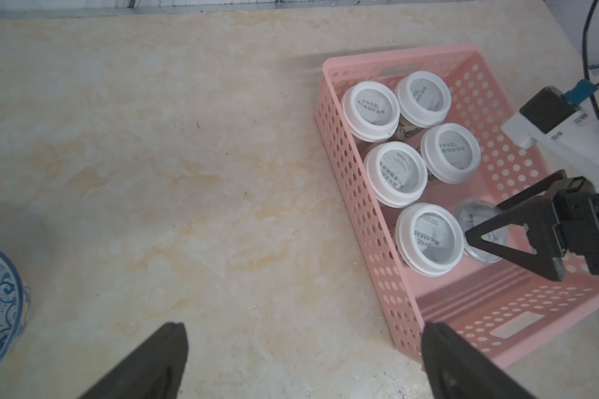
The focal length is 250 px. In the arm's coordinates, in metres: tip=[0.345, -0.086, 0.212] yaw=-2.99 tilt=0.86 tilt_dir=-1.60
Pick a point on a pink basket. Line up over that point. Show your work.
Pink basket: pixel (505, 308)
Spot straight below the gripper: (257, 302)
Error right in the picture ≈ 0.293 m
Error up in the picture ≈ -0.008 m
Picture right, in the arm's axes = (cos(yaw), sin(yaw)) = (cos(-2.99), sin(-2.99)) = (-0.989, -0.151)
Picture up, in the arm's axes = (-sin(yaw), cos(yaw)) = (0.151, -0.989)
Move = error right × picture right + error up × picture up = 0.293 × (-0.989, -0.151) + (-0.008) × (0.151, -0.989) = (-0.291, -0.036) m
Goal = tip + move = (0.345, -0.086) + (-0.291, -0.036) = (0.054, -0.122) m
Length of the move = √((-0.291)² + (-0.036)²) = 0.293 m
Lined up before the move (within 0.02 m)? 0.293 ≥ 0.02, so no
